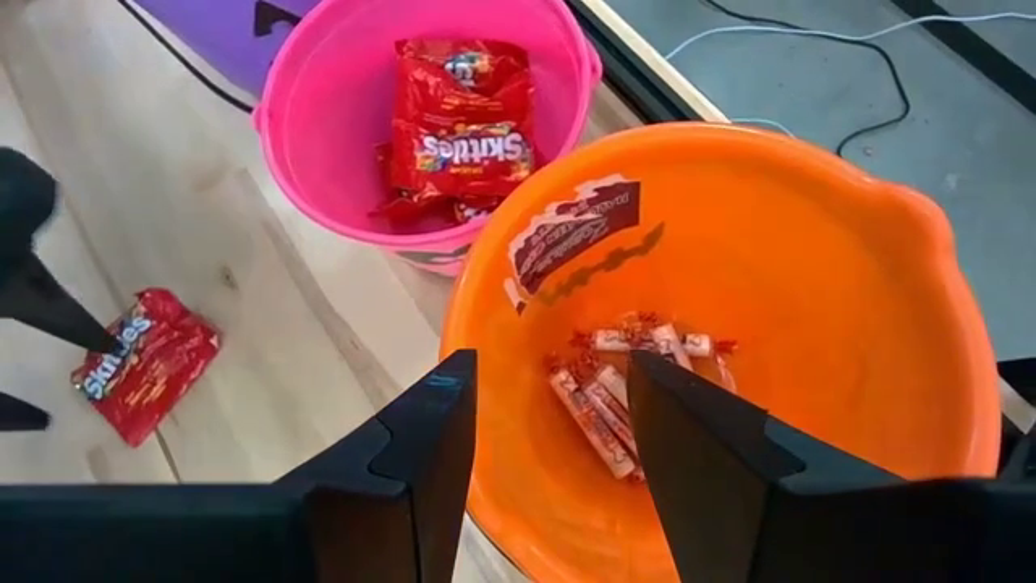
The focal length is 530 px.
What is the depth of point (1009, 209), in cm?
109.7
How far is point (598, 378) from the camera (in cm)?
28.2
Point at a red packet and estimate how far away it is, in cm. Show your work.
Location: (135, 381)
Opposite edges: (102, 413), (189, 311)
Span in the image = √((189 - 102)² + (413 - 311)²) = 134 px
Actual span ≈ 7.9 cm
Distance from the camera = focal length × actual span / span in the image = 530 × 7.9 / 134 = 31.2 cm
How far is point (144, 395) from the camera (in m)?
0.322
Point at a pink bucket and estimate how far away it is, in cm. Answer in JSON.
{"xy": [326, 110], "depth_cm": 27.0}
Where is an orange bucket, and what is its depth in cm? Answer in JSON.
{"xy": [785, 251], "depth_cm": 20.8}
